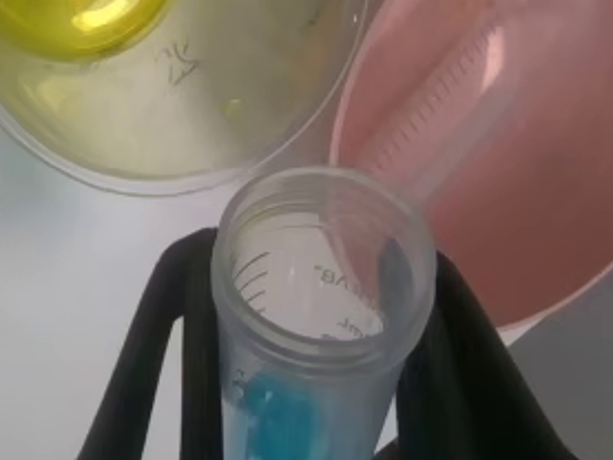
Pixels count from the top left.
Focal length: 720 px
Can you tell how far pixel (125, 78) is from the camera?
In camera coordinates, pixel (125, 78) has a depth of 24.0 cm.
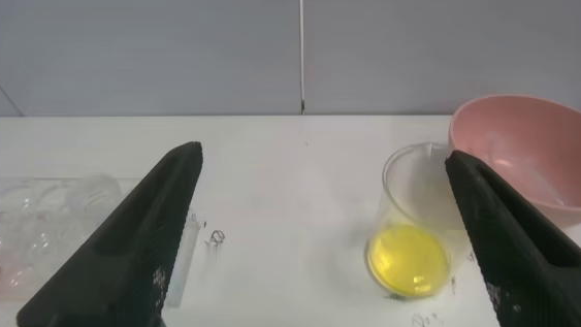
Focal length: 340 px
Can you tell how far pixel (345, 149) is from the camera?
In camera coordinates, pixel (345, 149) has a depth of 40.5 cm.
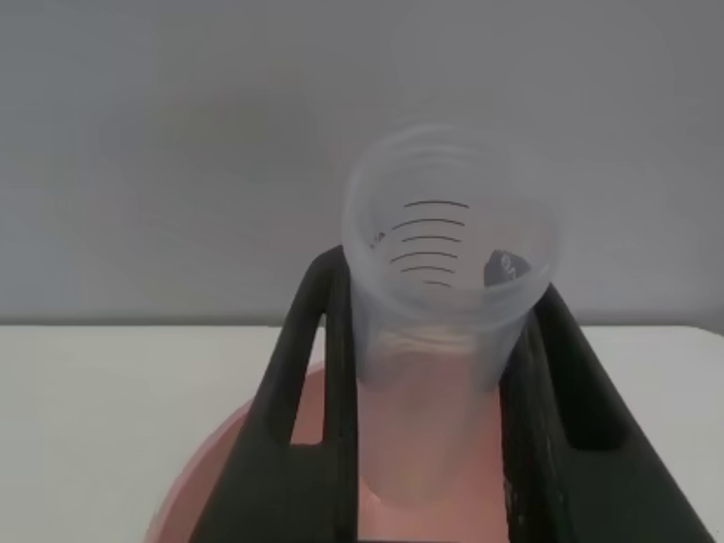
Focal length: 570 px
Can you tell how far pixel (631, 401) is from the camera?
In camera coordinates, pixel (631, 401) has a depth of 25.6 cm.
